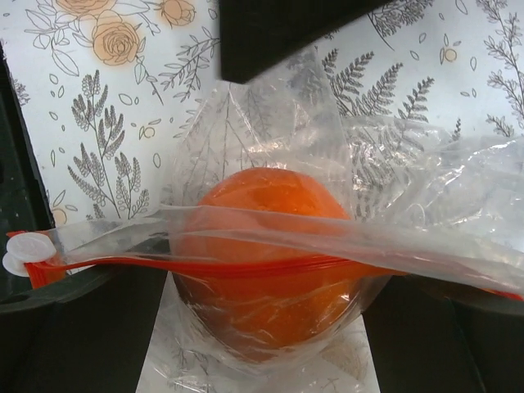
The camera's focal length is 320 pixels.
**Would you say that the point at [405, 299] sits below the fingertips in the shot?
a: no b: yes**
b

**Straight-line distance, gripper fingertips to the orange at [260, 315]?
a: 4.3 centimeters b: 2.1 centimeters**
a

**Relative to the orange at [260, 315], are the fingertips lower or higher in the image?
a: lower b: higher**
b

